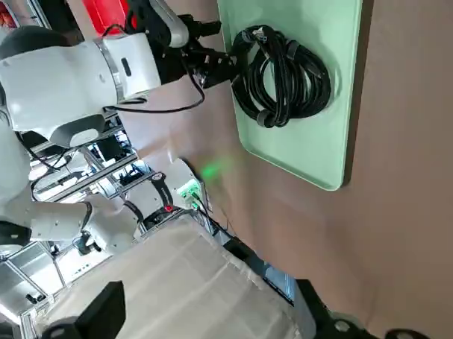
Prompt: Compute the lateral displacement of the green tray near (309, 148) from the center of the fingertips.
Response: It comes to 15.7 cm to the right.

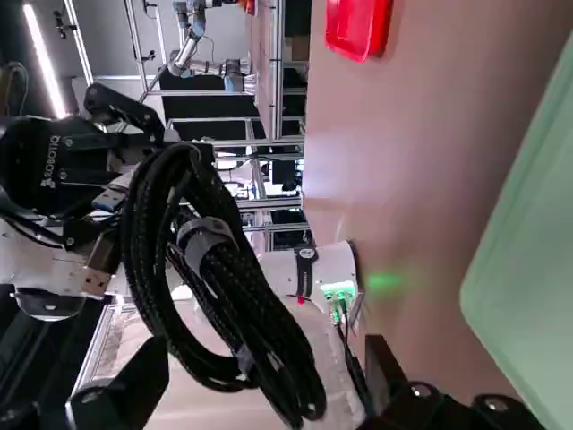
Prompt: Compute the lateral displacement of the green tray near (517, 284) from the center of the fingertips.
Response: It comes to 25.1 cm to the right.

